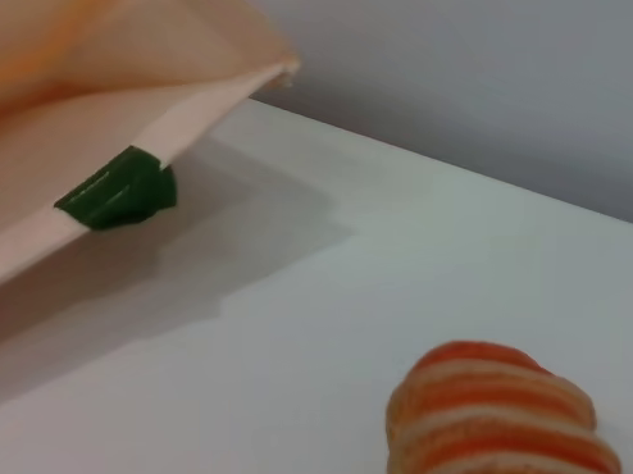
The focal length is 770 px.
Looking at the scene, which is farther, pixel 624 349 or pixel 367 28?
pixel 367 28

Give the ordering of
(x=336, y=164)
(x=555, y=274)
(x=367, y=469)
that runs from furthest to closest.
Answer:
(x=336, y=164) → (x=555, y=274) → (x=367, y=469)

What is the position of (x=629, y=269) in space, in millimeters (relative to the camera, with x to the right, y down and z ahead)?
(135, 14, 330)

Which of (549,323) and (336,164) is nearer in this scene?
(549,323)

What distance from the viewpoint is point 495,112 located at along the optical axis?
1.430ft

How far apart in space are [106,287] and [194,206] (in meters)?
0.073

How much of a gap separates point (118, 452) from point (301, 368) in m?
0.069

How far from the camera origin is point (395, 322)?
0.311 metres

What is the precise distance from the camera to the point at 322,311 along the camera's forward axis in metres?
0.321

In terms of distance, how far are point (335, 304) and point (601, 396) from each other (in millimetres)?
111

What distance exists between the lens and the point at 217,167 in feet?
1.447

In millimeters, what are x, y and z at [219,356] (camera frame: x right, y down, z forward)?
(-37, 46, 302)

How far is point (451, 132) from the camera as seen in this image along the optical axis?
1.523 ft

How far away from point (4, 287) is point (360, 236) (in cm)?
16.1

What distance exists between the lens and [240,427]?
0.270 metres

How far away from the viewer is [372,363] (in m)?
0.291

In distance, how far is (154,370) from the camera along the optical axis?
29.9 cm
